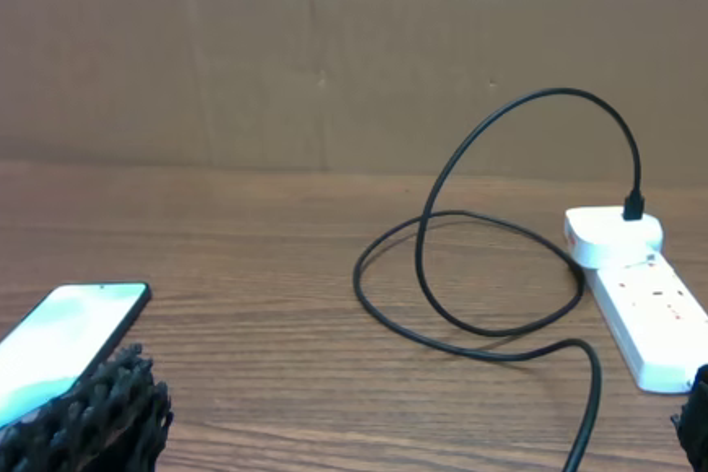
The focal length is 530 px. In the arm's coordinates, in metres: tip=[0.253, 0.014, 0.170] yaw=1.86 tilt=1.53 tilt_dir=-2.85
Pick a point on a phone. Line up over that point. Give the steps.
Phone: pixel (64, 339)
Going straight down, the gripper lands: below the image
Error right in the image ≈ -0.254 m
Error up in the image ≈ 0.206 m
Image right, in the arm's axes = (cos(yaw), sin(yaw)) = (cos(1.86), sin(1.86)) = (-0.285, 0.958)
Image up, in the arm's axes = (-sin(yaw), cos(yaw)) = (-0.958, -0.285)
Move = error right × image right + error up × image up = -0.254 × (-0.285, 0.958) + 0.206 × (-0.958, -0.285) = (-0.125, -0.302) m
Target = tip + move = (0.253, 0.014) + (-0.125, -0.302) = (0.128, -0.288) m
Length of the move = √((-0.125)² + (-0.302)²) = 0.327 m
Lined up to begin with (within 0.02 m)? 0.327 ≥ 0.02, so no
